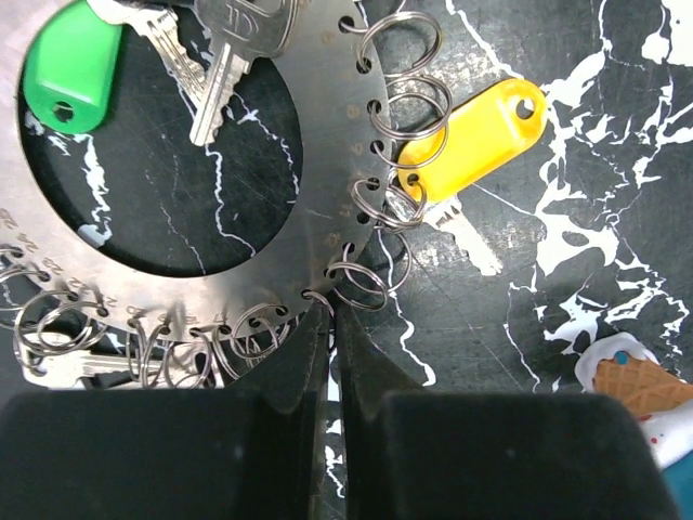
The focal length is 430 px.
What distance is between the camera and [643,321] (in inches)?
6.08

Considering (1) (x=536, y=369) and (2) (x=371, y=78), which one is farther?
(1) (x=536, y=369)

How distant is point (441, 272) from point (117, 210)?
0.112 metres

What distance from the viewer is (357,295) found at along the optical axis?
15.2cm

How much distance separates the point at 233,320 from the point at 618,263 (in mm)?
137

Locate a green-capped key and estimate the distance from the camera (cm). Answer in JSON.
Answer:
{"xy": [70, 65], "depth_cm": 12.0}

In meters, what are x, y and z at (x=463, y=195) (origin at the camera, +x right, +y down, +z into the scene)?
(0.041, -0.022, 0.137)

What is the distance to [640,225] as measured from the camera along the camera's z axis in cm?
14.1

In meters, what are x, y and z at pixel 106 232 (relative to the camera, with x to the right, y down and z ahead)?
(-0.079, -0.011, 0.144)

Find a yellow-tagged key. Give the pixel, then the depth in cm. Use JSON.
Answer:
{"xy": [471, 134], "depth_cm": 12.6}

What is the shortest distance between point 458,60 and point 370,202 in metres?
0.048

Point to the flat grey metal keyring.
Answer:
[330, 142]

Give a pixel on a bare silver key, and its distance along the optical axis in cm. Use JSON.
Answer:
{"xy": [233, 49], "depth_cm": 11.8}

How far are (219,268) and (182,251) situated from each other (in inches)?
0.54

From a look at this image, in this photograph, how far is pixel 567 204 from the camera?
0.138m

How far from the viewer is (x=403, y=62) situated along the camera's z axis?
0.400 ft

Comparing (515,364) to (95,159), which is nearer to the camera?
(95,159)

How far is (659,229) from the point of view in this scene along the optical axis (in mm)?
141

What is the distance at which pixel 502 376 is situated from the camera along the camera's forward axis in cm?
16.5

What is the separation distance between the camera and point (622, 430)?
0.032 metres

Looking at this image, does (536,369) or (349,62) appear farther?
(536,369)
